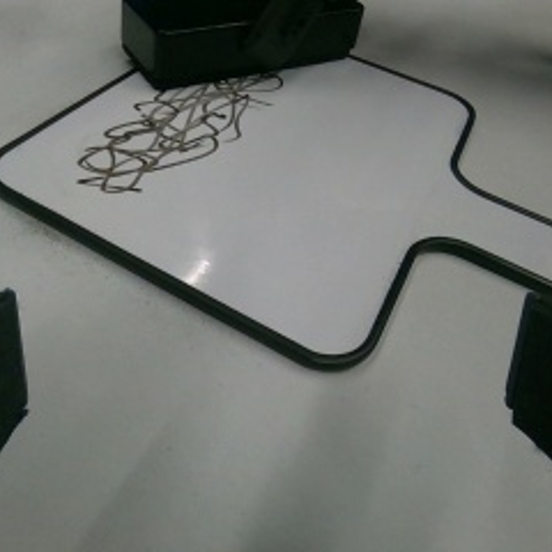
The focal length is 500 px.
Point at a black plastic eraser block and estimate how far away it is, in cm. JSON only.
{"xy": [189, 37], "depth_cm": 23.3}
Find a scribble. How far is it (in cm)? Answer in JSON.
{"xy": [189, 120], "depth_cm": 23.3}
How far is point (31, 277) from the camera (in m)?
0.169
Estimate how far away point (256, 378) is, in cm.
15.3
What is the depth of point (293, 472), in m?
0.136
